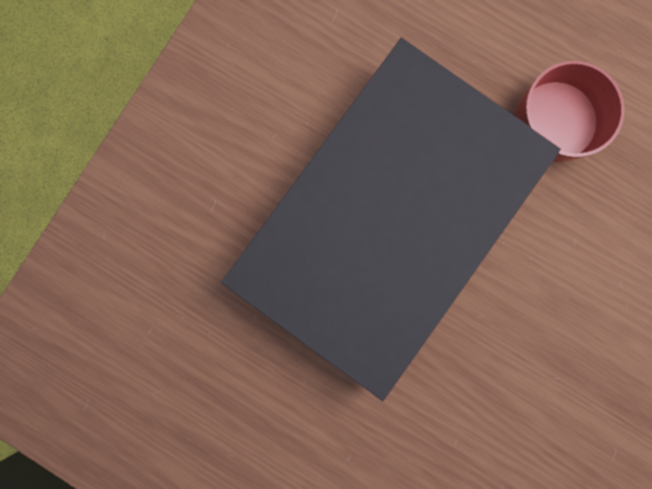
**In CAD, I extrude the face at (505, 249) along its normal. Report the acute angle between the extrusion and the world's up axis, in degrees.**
0 deg.

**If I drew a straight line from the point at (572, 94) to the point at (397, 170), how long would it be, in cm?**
19 cm.

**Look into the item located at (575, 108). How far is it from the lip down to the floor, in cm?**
3 cm.

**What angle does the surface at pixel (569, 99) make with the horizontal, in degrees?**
0 deg.

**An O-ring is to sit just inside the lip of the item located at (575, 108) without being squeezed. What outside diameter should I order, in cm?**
7 cm.

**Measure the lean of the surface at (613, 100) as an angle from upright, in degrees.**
3 deg.

